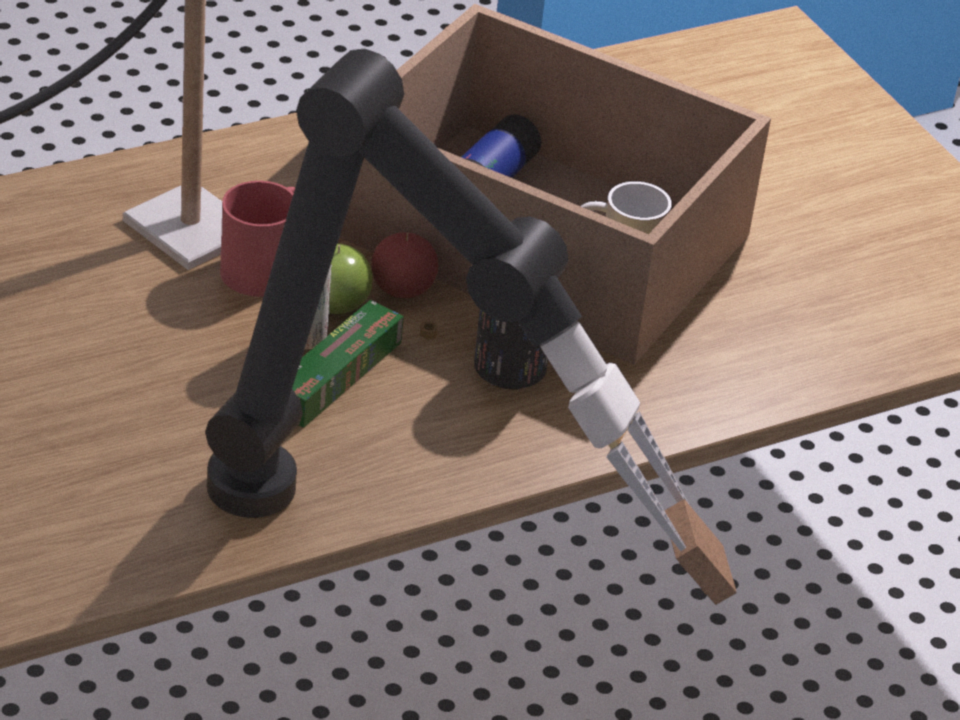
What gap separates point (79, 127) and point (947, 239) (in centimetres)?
178.0

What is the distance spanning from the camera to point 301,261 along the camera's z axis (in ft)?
8.259

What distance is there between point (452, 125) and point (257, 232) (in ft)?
1.325

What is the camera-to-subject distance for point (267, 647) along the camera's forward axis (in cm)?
358.6

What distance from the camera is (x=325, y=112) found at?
238.3 cm

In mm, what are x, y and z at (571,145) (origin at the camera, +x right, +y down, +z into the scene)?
(112, -262, 3242)

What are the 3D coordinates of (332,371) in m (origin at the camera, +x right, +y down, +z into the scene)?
(-0.159, 0.012, 2.867)

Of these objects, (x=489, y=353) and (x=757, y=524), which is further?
(x=757, y=524)

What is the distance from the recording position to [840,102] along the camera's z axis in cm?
342.9

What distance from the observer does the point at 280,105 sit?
457.3 cm

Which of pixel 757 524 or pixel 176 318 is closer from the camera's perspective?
pixel 176 318

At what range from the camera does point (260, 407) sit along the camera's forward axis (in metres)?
2.657

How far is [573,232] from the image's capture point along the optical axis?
292.5 centimetres

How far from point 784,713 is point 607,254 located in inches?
36.42

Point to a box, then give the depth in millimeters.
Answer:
[345,357], 2887 millimeters

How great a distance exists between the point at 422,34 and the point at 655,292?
1.929m

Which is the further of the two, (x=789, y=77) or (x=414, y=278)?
(x=789, y=77)

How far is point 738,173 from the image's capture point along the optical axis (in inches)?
120.18
